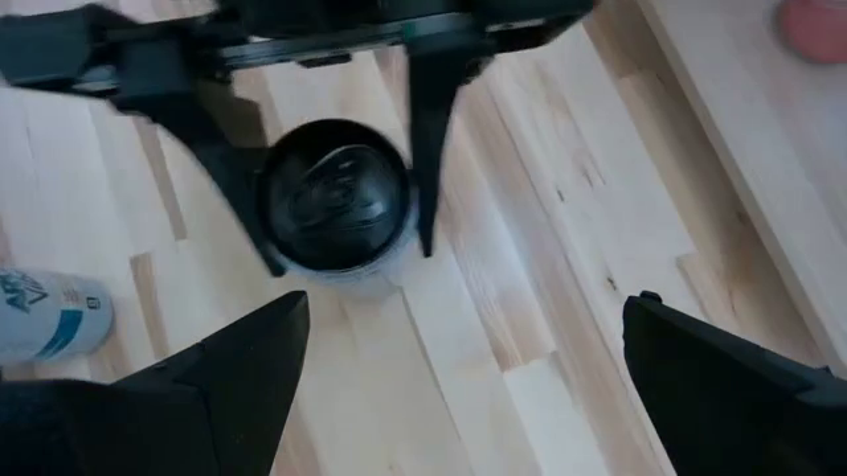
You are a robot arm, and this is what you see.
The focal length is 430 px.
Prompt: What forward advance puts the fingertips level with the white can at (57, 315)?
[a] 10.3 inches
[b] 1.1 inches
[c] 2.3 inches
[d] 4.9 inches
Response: d

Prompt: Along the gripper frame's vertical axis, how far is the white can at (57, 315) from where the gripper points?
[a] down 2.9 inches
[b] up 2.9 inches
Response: a

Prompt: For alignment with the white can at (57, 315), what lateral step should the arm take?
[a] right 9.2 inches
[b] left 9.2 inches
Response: b

